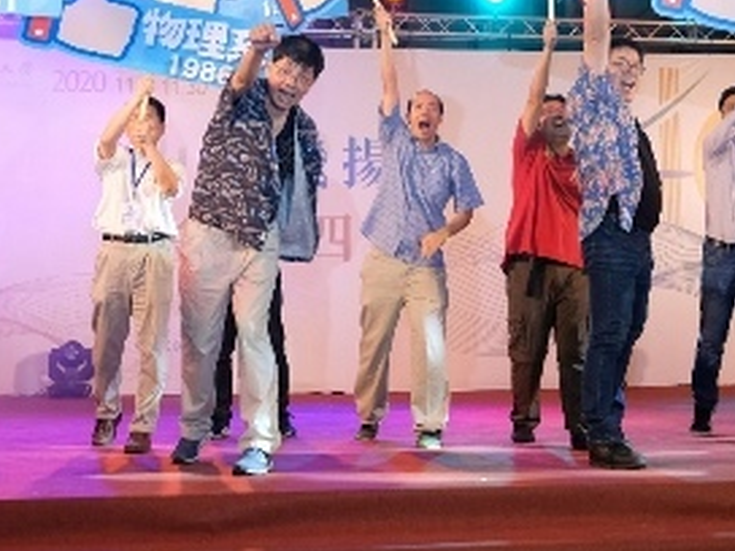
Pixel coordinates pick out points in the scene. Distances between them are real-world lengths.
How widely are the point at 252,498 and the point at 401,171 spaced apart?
84.3 inches

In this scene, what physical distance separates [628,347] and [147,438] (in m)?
2.18

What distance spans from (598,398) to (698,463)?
1.63 feet

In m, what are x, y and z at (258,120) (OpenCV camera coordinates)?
(-0.42, -0.61, 5.12)

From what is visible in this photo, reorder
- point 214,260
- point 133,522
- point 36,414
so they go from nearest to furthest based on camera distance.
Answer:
point 133,522, point 214,260, point 36,414

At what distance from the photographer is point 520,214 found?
5.93 metres

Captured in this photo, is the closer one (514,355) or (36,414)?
(514,355)

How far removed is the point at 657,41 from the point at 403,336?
3245mm

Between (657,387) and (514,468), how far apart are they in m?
6.26

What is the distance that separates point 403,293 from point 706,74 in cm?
569

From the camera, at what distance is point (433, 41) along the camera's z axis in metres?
12.2

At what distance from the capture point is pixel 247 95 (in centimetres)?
510

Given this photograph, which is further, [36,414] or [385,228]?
[36,414]

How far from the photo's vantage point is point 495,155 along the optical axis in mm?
10541

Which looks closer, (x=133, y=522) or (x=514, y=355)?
(x=133, y=522)

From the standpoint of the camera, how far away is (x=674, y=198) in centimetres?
1063

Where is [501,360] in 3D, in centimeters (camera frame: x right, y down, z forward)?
(110, 69, 1071)

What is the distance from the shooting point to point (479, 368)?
35.0 ft

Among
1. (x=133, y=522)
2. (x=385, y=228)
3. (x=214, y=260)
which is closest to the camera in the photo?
(x=133, y=522)

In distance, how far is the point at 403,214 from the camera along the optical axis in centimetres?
595

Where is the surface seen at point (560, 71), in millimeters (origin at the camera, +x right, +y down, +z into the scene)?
(1570, -1655, 10467)

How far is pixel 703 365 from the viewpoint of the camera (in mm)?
6498

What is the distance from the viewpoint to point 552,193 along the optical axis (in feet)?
19.2
